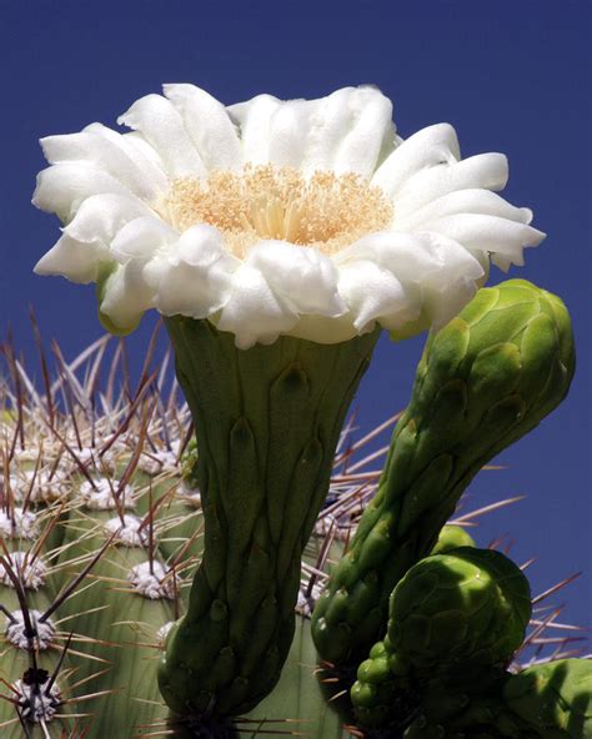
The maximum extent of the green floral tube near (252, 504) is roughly 0.070 m.
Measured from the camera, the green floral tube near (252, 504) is 0.376 m away.
